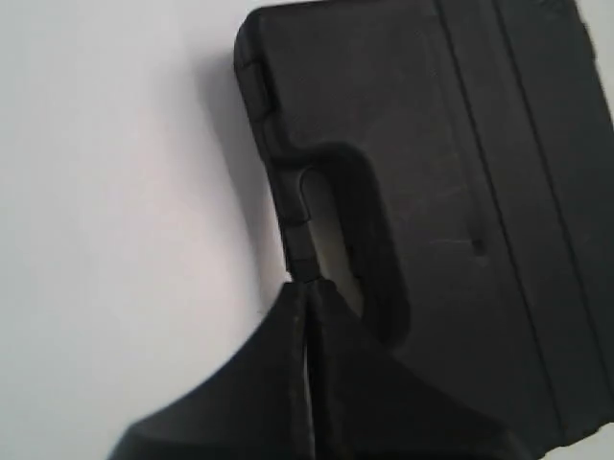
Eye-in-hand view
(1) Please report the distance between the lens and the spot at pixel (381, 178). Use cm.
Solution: 24.0cm
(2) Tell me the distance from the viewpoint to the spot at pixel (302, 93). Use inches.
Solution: 9.4in
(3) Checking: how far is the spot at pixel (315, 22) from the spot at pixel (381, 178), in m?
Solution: 0.088m
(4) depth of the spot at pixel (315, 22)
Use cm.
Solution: 24.6cm
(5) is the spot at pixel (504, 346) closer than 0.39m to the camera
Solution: Yes
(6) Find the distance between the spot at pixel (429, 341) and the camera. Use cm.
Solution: 23.8cm
